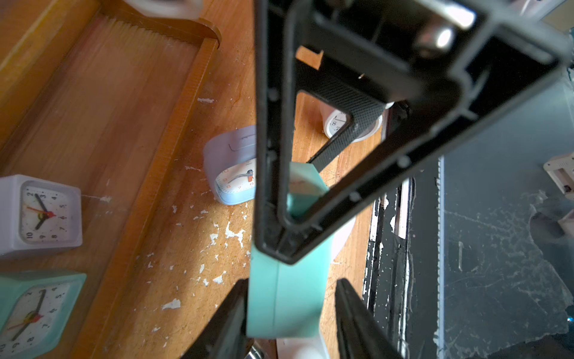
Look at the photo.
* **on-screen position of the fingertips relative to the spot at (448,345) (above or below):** above
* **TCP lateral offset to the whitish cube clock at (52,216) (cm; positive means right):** -22.0
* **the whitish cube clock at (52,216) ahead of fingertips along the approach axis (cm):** 8.7
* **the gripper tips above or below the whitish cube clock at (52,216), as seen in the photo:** below
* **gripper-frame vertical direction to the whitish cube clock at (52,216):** down
